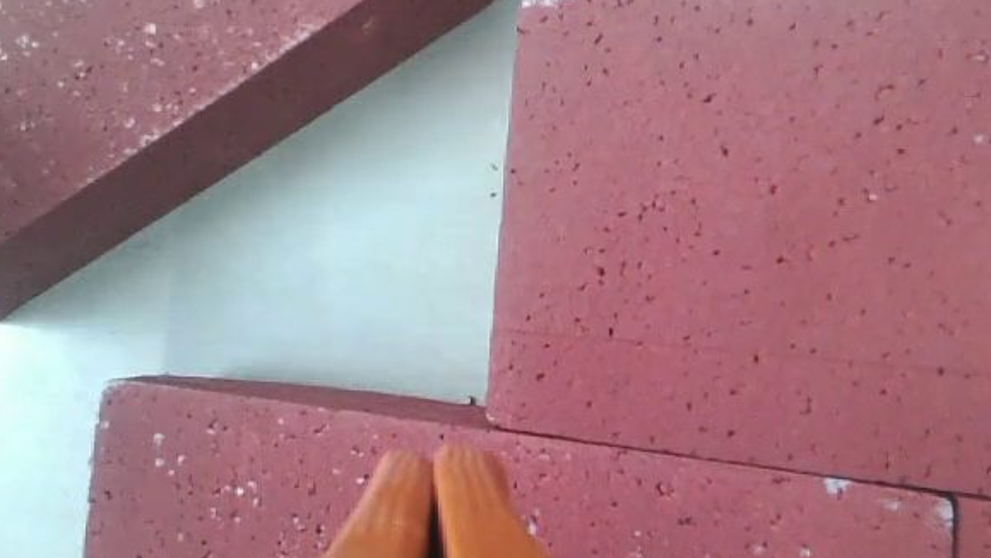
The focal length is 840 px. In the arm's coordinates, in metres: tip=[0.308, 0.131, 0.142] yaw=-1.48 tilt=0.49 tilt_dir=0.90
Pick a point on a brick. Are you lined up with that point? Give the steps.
Brick: at (235, 48)
Going straight down, the gripper lands at: (576, 402)
Error right in the image: about -0.105 m
Error up in the image: about 0.099 m
Image right, in the arm's axes = (cos(yaw), sin(yaw)) = (cos(-1.48), sin(-1.48)) = (0.091, -0.996)
Image up, in the arm's axes = (-sin(yaw), cos(yaw)) = (0.996, 0.091)
Move = error right * image right + error up * image up = -0.105 * (0.091, -0.996) + 0.099 * (0.996, 0.091) = (0.089, 0.114) m
Target = tip + move = (0.308, 0.131) + (0.089, 0.114) = (0.397, 0.245) m
Distance to move = sqrt(0.089^2 + 0.114^2) = 0.145 m
Lined up (within 0.02 m)? 0.145 >= 0.02, so no
